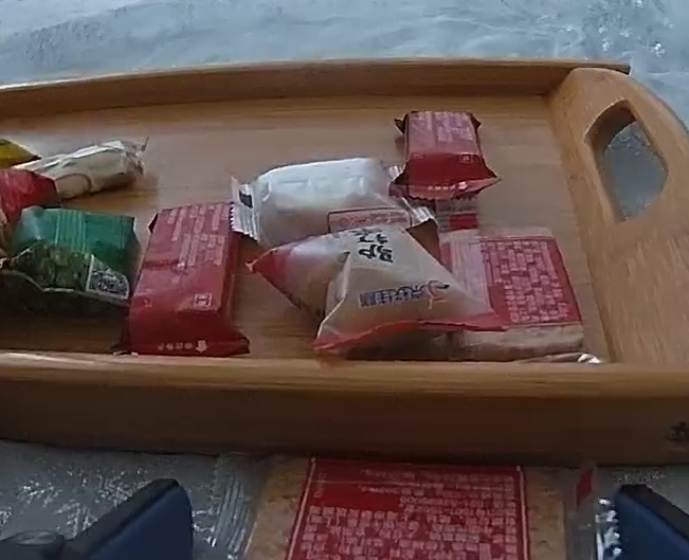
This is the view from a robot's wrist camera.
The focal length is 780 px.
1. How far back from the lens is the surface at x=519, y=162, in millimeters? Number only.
306
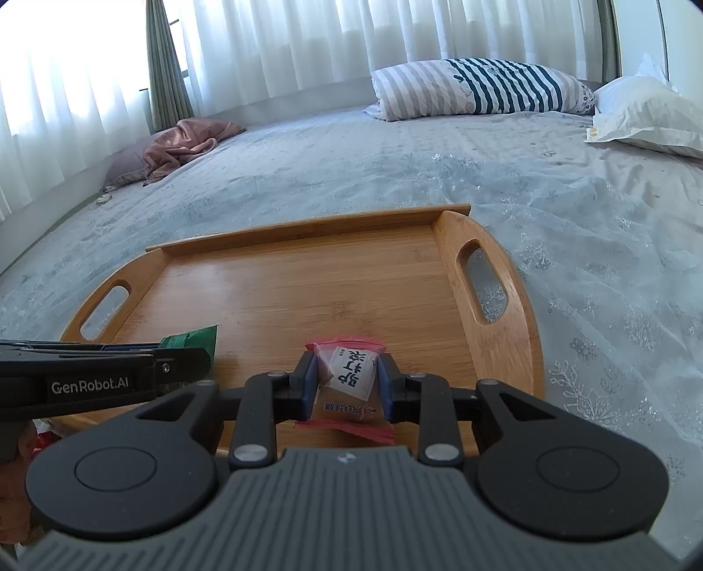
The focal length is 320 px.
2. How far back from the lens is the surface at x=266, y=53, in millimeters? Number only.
1313
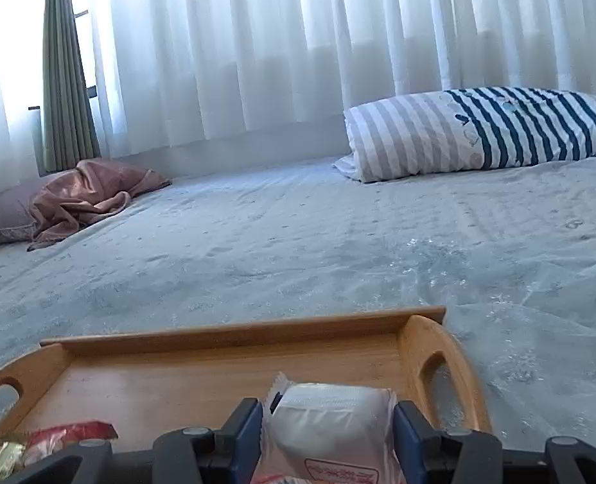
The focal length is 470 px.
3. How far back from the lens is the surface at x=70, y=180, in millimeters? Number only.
1385
